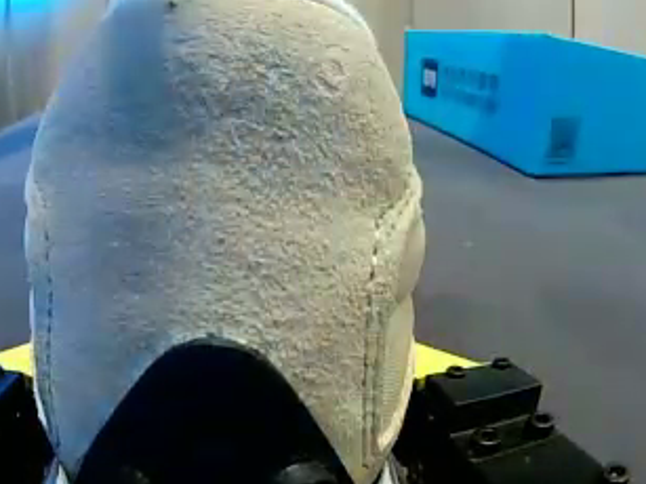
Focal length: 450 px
Question: So how far away from us is the blue box at (543, 102) in this picture? Round it.
Answer: ~38 cm

Question: Which is further into the scene, the surface at (76, 358) or the surface at (590, 13)?
Answer: the surface at (590, 13)

Question: Can you measure the surface at (226, 95) to the surface at (76, 358)? Round it.
Answer: ~5 cm

